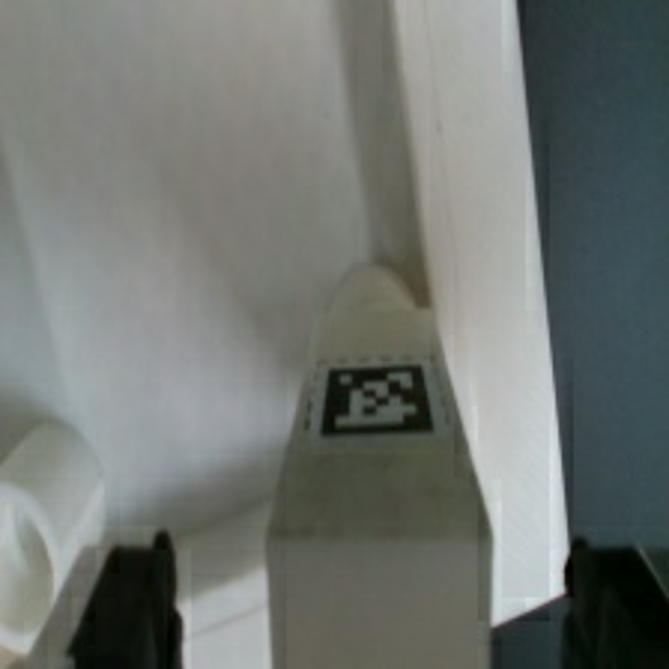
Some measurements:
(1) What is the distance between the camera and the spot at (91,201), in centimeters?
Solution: 14.9
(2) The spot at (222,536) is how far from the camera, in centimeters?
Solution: 16.3
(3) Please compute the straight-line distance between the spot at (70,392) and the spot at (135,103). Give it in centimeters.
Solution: 6.0
